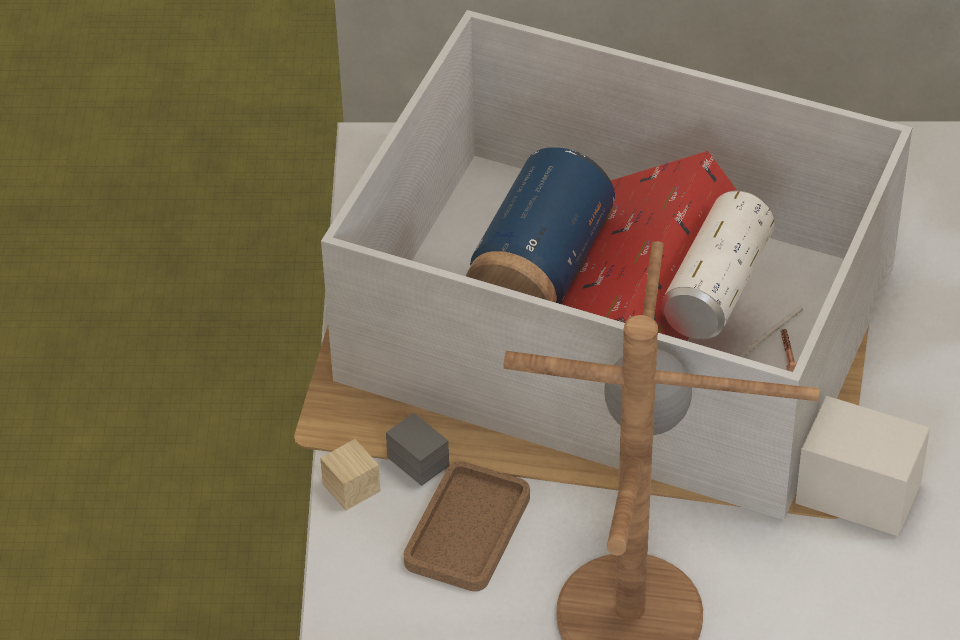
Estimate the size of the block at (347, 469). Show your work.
Physical size ~ 4.6 cm
Edge pixels: (337, 449), (364, 499)
Apparent size = sqrt((364 - 337)**2 + (499 - 449)**2) = 57 px
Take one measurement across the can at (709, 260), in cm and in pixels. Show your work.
Physical size ~ 5.2 cm
Edge pixels: (689, 249), (747, 280)
Apparent size = sqrt((747 - 689)**2 + (280 - 249)**2) = 66 px
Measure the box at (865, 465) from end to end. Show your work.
Physical size ~ 10.0 cm
Edge pixels: (803, 446), (919, 483)
Apparent size = sqrt((919 - 803)**2 + (483 - 446)**2) = 122 px
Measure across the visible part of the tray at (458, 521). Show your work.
Physical size ~ 7.4 cm
Edge pixels: (427, 506), (506, 545)
Apparent size = sqrt((506 - 427)**2 + (545 - 506)**2) = 88 px
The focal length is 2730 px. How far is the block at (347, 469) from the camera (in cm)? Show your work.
Distance = focal length * physical size / apparent size = 2730 * 4.6 / 57 = 220.3 cm
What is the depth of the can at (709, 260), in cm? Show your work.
Distance = focal length * physical size / apparent size = 2730 * 5.2 / 66 = 215.1 cm
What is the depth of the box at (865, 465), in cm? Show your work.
Distance = focal length * physical size / apparent size = 2730 * 10.0 / 122 = 223.8 cm
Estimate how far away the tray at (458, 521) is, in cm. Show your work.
Distance = focal length * physical size / apparent size = 2730 * 7.4 / 88 = 229.6 cm
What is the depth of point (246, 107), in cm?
389.1
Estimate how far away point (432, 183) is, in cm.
238.6
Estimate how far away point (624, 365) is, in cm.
190.6
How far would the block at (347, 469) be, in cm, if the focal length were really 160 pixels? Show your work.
Distance = focal length * physical size / apparent size = 160 * 4.6 / 57 = 12.9 cm
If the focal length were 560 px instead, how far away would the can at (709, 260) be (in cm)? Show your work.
Distance = focal length * physical size / apparent size = 560 * 5.2 / 66 = 44.1 cm
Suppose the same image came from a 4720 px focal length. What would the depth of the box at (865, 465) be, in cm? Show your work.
Distance = focal length * physical size / apparent size = 4720 * 10.0 / 122 = 386.9 cm
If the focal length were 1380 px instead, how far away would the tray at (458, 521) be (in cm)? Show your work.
Distance = focal length * physical size / apparent size = 1380 * 7.4 / 88 = 116.0 cm
